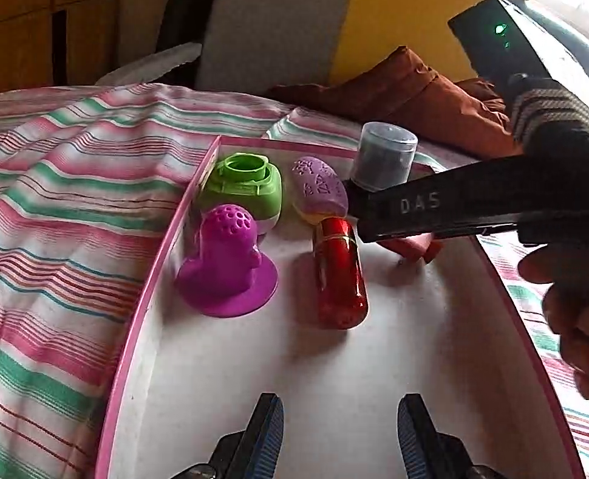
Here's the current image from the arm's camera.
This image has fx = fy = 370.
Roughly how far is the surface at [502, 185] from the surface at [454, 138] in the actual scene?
379 millimeters.

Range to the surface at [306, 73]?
955 millimeters.

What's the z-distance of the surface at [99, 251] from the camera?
225 millimeters.

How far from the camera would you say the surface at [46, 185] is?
286 millimeters.

